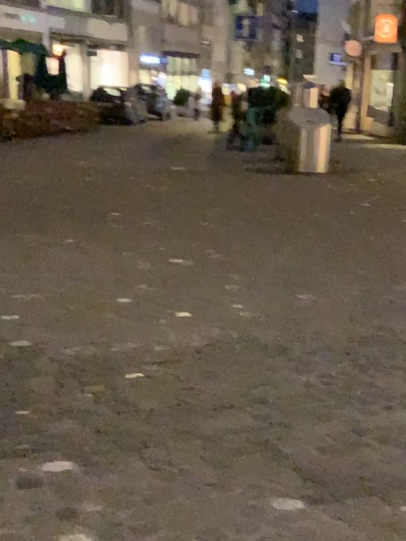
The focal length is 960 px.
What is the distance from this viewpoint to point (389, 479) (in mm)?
3042

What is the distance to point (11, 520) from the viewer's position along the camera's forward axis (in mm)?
2804

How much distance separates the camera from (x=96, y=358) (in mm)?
4422

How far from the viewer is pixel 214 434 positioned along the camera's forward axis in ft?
11.4

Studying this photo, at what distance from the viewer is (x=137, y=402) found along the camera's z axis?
12.5 feet

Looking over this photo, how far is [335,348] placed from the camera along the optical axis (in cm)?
452
